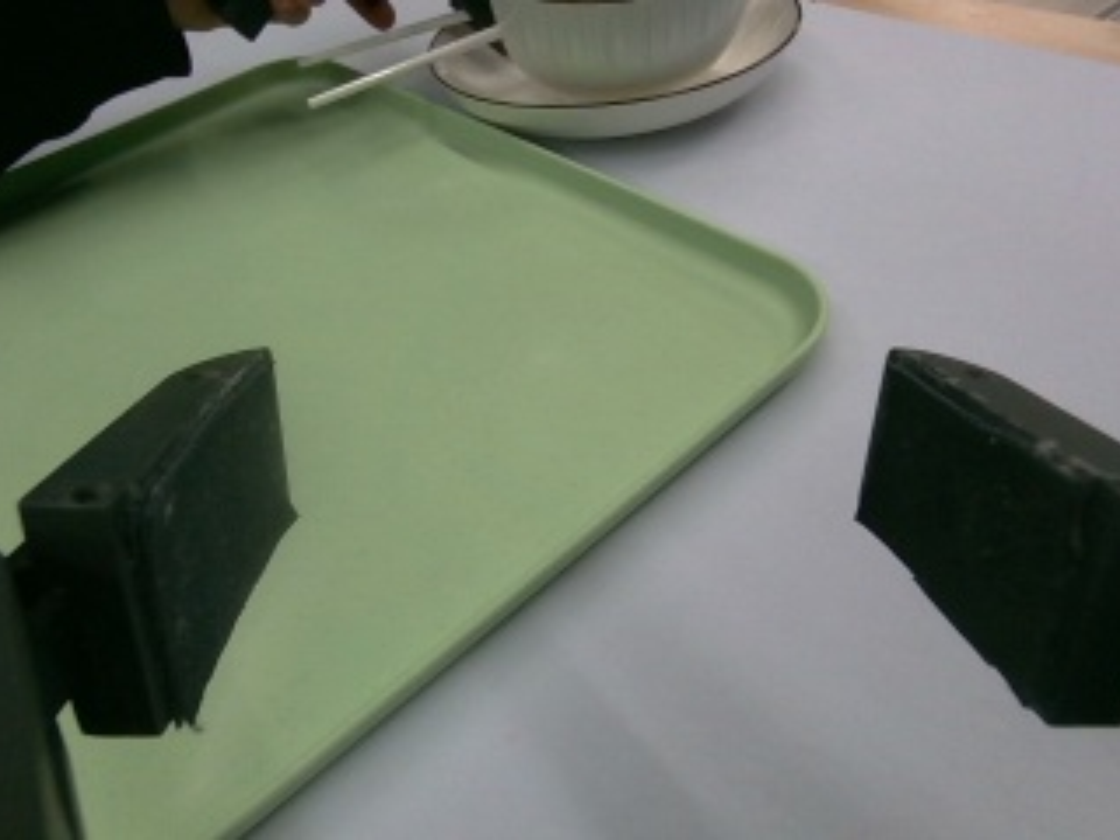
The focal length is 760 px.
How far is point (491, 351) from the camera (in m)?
0.26
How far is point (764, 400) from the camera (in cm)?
23.1
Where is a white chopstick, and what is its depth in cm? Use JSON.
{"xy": [488, 36], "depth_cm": 36.8}
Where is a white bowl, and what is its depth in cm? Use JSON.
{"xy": [589, 43], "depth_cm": 30.5}
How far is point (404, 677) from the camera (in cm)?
17.3
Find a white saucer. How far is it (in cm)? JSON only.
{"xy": [544, 117], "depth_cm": 32.8}
